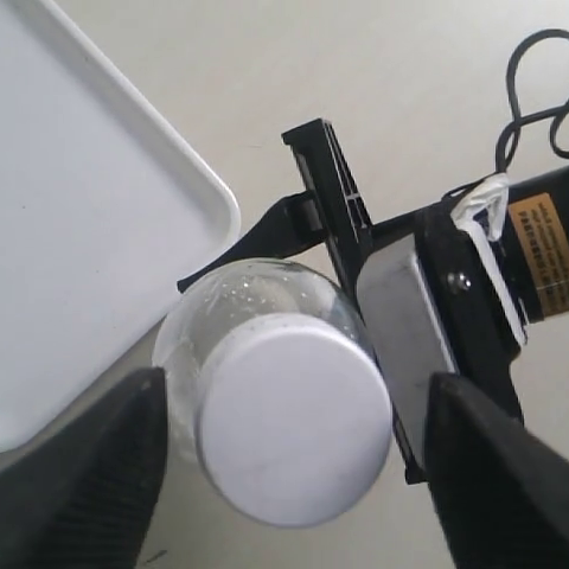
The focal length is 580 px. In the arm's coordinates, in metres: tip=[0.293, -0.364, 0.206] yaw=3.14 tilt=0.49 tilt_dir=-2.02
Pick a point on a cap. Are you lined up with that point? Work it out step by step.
Cap: pixel (293, 421)
Spot straight below the gripper: (305, 414)
Gap right in the picture ~ -0.003 m
Gap up in the picture ~ -0.001 m
Picture right, in the arm's axes = (cos(yaw), sin(yaw)) = (cos(3.14), sin(3.14)) = (-1.000, 0.002)
Picture up, in the arm's axes = (-sin(yaw), cos(yaw)) = (-0.002, -1.000)
Move = gap right * picture right + gap up * picture up = -0.003 * (-1.000, 0.002) + (-0.001) * (-0.002, -1.000) = (0.003, 0.001) m
New position = tip + move = (0.293, -0.364) + (0.003, 0.001) = (0.296, -0.363) m
Length of the move = sqrt(0.003**2 + 0.001**2) = 0.003 m
Lined up (within 0.02 m)? 0.003 < 0.02, so yes
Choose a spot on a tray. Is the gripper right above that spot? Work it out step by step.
Tray: pixel (39, 215)
Spot straight below the gripper: (305, 414)
Gap right in the picture ~ -0.096 m
Gap up in the picture ~ 0.073 m
Picture right, in the arm's axes = (cos(yaw), sin(yaw)) = (cos(3.14), sin(3.14)) = (-1.000, 0.002)
Picture up, in the arm's axes = (-sin(yaw), cos(yaw)) = (-0.002, -1.000)
Move = gap right * picture right + gap up * picture up = -0.096 * (-1.000, 0.002) + 0.073 * (-0.002, -1.000) = (0.096, -0.073) m
New position = tip + move = (0.293, -0.364) + (0.096, -0.073) = (0.389, -0.437) m
Length of the move = sqrt(0.096**2 + (-0.073)**2) = 0.121 m
Lined up (within 0.02 m)? 0.121 >= 0.02, so no
